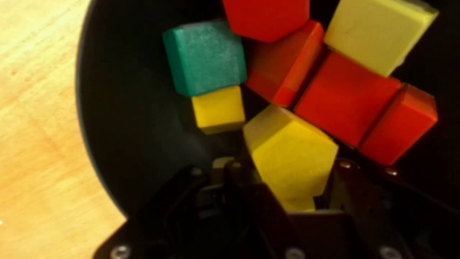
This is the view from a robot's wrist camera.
To get the yellow cube at (217, 105) onto the yellow block at (293, 150), is the required image direction down or up?
down
Is the measured width of the green block at (203, 46) above 3 inches? (yes/no)
no
hey, in this photo is the yellow block at (293, 150) on the left or right side of the green block at (203, 46)?
right
In the image, to move the yellow block at (293, 150) to the green block at (203, 46), is the direction down or up?
up
On the image's horizontal axis, does the green block at (203, 46) fall left or right of the red block at (349, 94)?
left
To bring the red block at (349, 94) to the yellow cube at (217, 105), should the robot move it toward the left or the right side of the image?
left
With respect to the image's vertical axis, is the red block at (349, 94) displaced down or up from the green block at (203, 46)?
down
